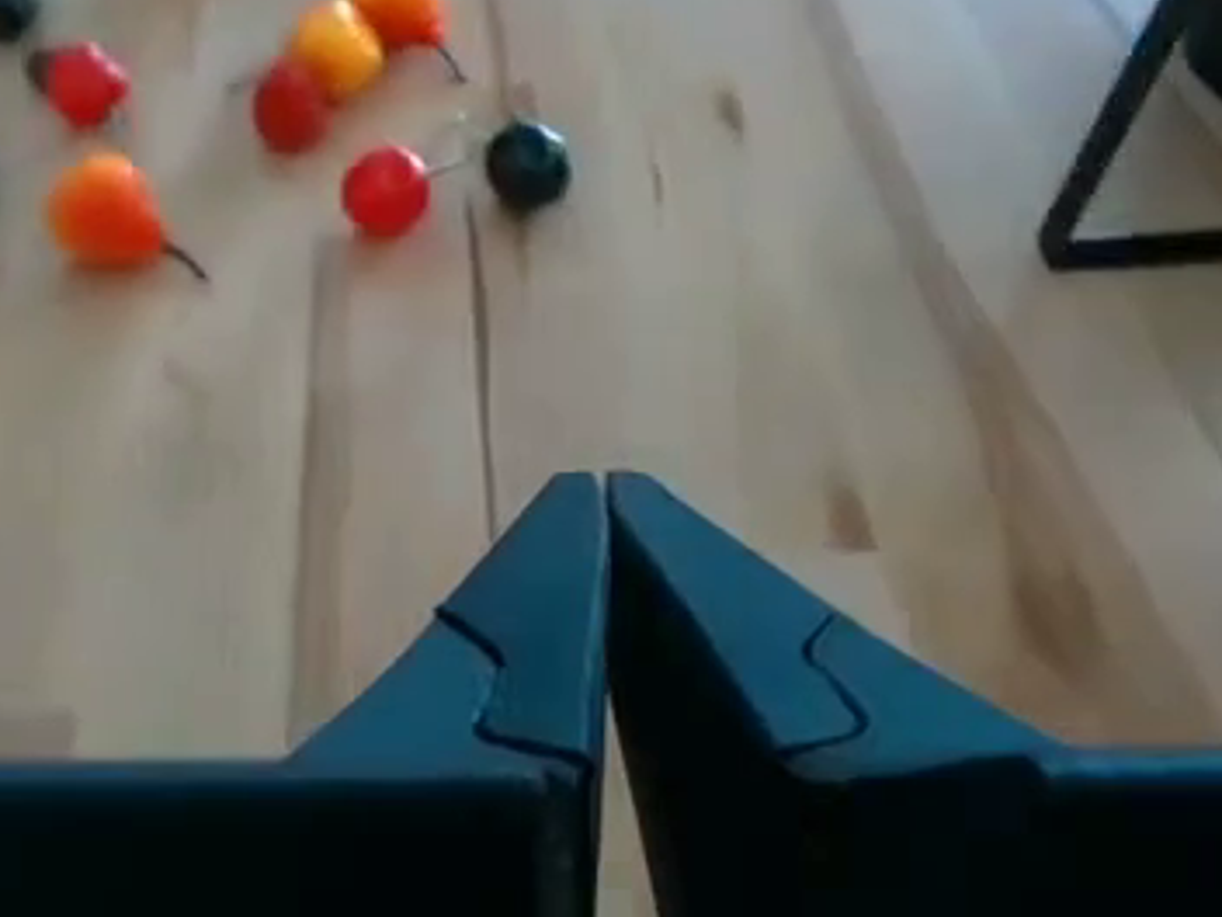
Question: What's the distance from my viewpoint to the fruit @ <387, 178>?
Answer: The depth is 12.1 inches.

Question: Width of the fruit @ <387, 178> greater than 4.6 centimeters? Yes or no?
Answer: No.

